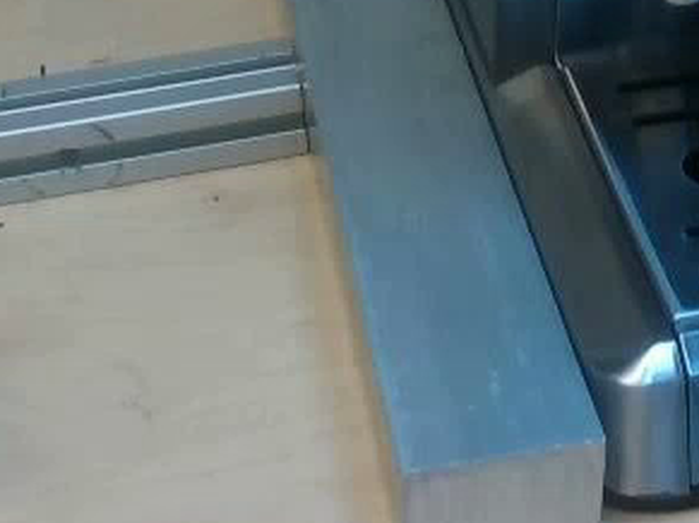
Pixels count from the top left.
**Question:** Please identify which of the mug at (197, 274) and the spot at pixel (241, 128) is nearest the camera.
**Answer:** This photo doesn't show any mug.

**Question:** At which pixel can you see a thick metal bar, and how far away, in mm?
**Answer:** (407, 214), 407 mm

